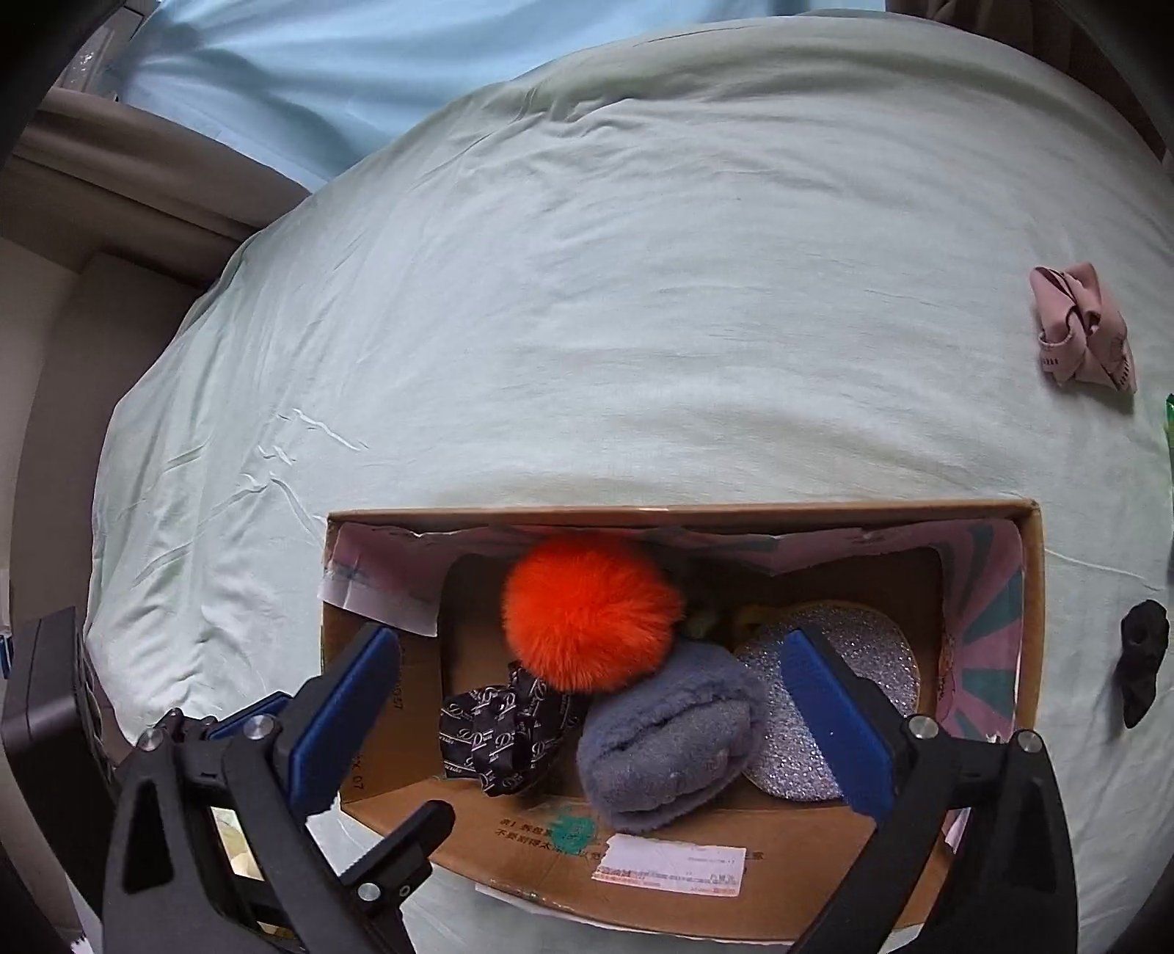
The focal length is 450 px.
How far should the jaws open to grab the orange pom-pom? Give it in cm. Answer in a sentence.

The orange pom-pom has a width of 6.6 centimetres.

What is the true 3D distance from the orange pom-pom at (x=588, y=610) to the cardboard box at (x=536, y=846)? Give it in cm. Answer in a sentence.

The actual distance between the orange pom-pom at (x=588, y=610) and the cardboard box at (x=536, y=846) is close to 13.1 centimetres.

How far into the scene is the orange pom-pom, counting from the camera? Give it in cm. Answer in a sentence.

From where the picture was taken, the orange pom-pom is about 16.1 centimetres away.

